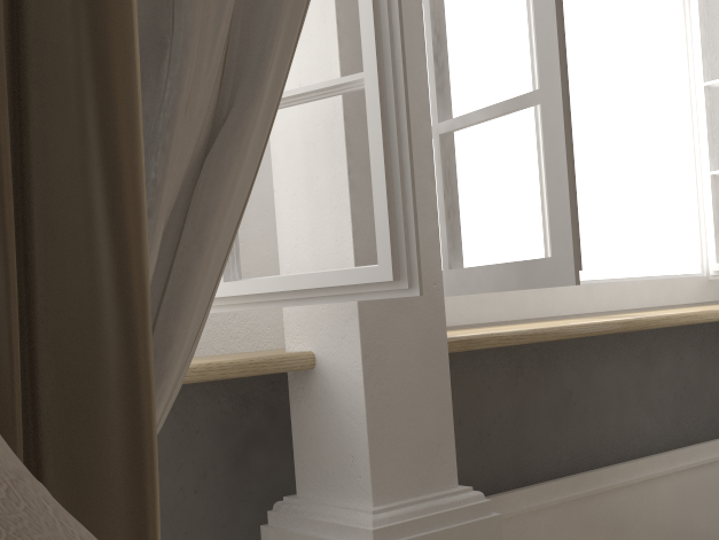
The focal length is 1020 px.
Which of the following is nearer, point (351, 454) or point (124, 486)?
point (124, 486)

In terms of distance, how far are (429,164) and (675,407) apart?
1447 mm

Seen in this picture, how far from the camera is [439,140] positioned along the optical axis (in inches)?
78.1

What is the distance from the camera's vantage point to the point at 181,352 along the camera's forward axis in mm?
993

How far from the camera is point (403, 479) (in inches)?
66.1

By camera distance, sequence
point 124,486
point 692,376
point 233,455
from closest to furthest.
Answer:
point 124,486 → point 233,455 → point 692,376

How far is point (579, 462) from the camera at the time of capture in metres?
2.58

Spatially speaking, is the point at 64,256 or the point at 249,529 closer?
the point at 64,256

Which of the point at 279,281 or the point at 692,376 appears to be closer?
the point at 279,281

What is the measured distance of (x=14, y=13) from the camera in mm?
891

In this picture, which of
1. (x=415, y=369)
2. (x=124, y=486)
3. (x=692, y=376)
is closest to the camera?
(x=124, y=486)

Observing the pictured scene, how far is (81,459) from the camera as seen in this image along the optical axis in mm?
836

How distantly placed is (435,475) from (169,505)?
481mm

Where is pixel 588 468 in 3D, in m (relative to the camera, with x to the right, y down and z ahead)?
(0.58, 0.50, 2.60)

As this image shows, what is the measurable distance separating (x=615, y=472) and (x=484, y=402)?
1.30 ft

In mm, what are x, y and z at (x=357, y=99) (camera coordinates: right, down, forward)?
(-5, -277, 1678)

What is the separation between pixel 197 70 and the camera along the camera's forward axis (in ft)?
3.42

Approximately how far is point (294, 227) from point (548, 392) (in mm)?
1022

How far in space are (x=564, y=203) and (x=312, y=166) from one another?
419mm

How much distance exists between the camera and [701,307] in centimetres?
285

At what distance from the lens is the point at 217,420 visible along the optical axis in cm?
188

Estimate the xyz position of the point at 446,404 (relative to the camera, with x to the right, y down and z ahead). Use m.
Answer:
(0.15, 0.23, 1.76)

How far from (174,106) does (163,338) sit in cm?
23
